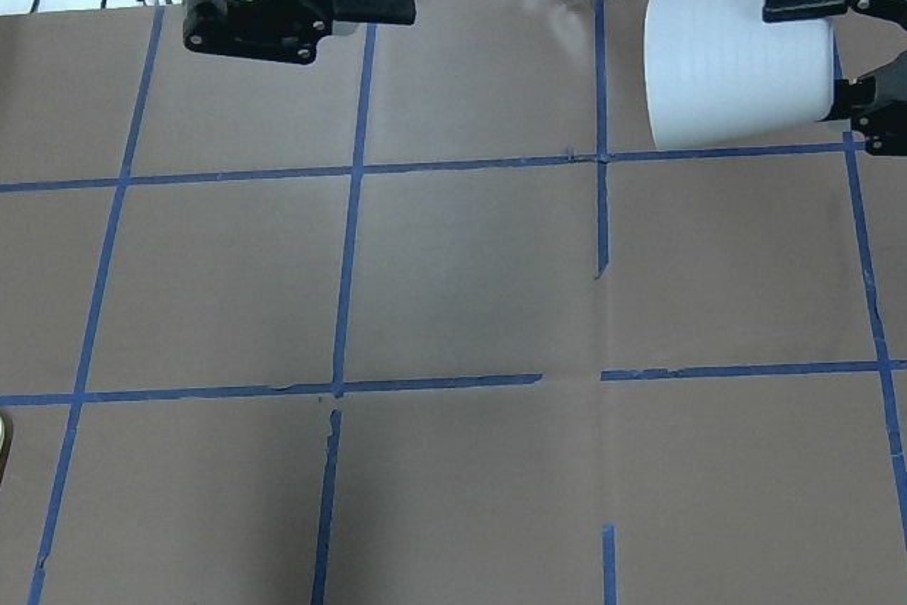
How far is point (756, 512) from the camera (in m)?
0.83
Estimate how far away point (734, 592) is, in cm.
79.8
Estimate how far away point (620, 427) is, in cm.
86.5
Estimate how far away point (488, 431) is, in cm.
86.9
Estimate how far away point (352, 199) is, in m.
0.98
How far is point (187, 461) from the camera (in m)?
0.87
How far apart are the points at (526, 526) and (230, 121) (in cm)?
54.8
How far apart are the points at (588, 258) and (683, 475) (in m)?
0.23
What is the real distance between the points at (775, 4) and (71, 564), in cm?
72.5
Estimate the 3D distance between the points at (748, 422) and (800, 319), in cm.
11.3
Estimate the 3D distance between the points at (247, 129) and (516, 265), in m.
0.34
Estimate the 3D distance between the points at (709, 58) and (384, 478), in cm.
51.8
